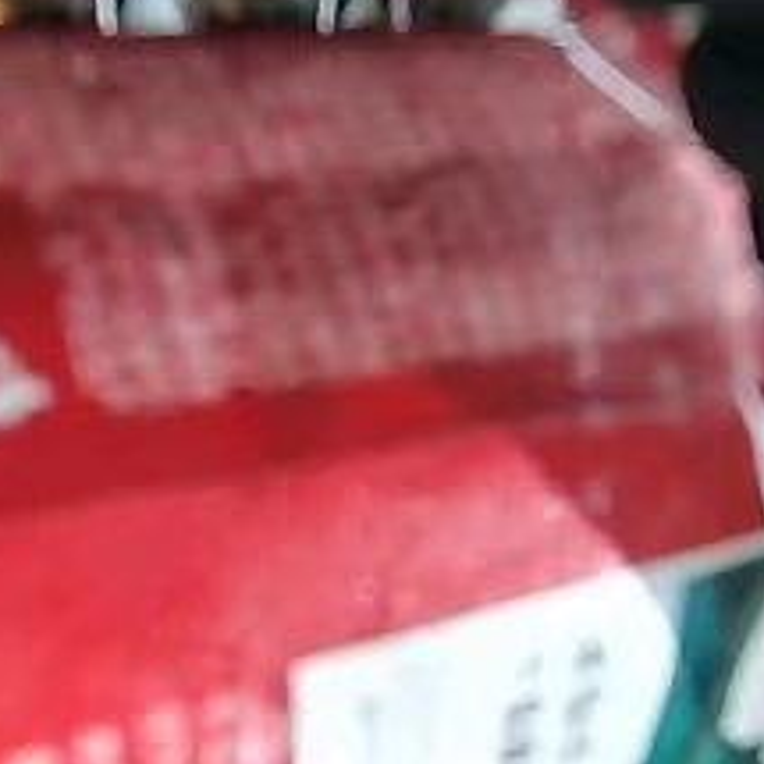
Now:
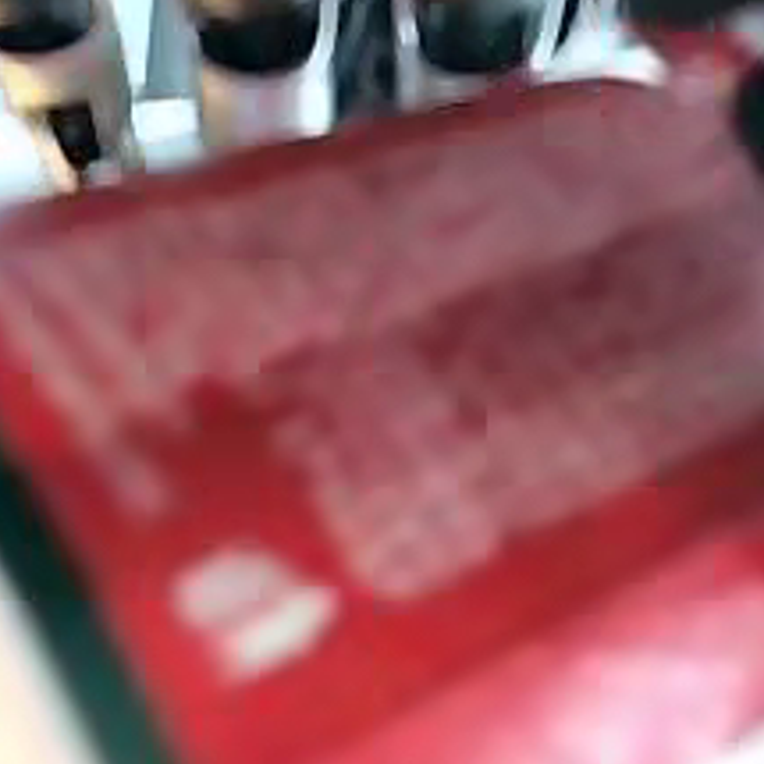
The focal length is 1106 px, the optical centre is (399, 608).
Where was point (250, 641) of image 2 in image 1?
moved
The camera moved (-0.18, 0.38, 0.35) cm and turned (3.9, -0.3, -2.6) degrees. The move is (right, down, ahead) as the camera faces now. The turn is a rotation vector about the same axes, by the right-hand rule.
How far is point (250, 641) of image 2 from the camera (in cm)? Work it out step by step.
Match in image 1: it moved, so can't triangulate
Depth by eye ~ 6.6 cm
